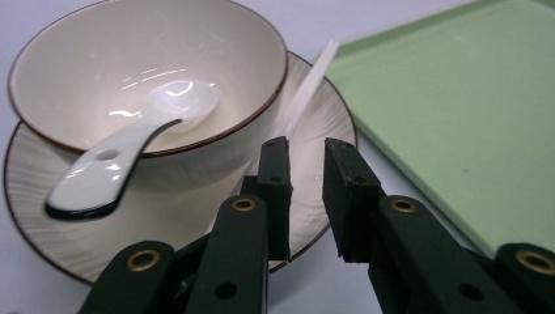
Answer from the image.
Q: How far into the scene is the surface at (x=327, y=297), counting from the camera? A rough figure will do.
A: That's 15 centimetres.
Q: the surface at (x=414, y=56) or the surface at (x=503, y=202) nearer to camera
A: The surface at (x=503, y=202) is closer.
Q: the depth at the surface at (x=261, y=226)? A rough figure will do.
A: Maybe 6 centimetres.
